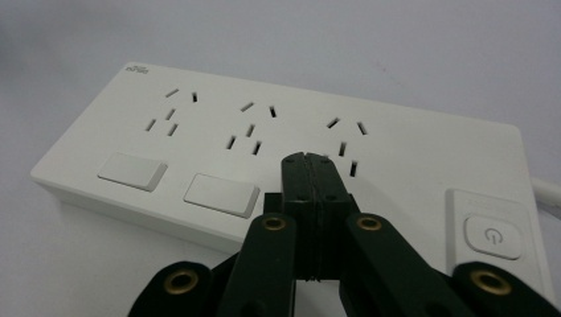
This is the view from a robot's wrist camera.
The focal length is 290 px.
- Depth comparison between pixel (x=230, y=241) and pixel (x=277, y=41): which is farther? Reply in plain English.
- From the camera's viewpoint, the farther of pixel (x=230, y=241) and pixel (x=277, y=41) is pixel (x=277, y=41).
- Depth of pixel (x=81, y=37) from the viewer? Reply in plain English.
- Measured from the camera, pixel (x=81, y=37) is 234 mm away.
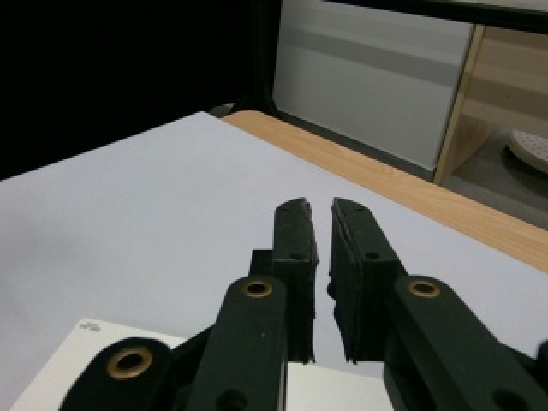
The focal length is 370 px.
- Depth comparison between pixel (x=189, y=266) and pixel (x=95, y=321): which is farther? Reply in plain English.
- From the camera's viewpoint, the farther of pixel (x=189, y=266) and pixel (x=95, y=321) is pixel (x=189, y=266).
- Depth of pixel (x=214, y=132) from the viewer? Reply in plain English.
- Measured from the camera, pixel (x=214, y=132) is 536 mm away.
